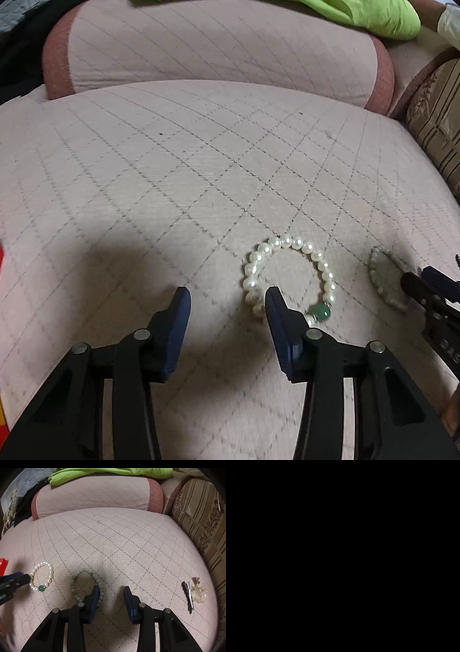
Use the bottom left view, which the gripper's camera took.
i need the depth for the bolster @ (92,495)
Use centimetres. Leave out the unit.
29.0

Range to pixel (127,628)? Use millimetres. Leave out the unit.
93

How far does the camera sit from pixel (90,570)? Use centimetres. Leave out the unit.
14.2

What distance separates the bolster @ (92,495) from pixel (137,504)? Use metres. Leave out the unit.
0.218

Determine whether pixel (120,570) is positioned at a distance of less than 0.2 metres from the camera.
Yes.

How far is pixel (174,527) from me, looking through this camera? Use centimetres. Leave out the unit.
26.2

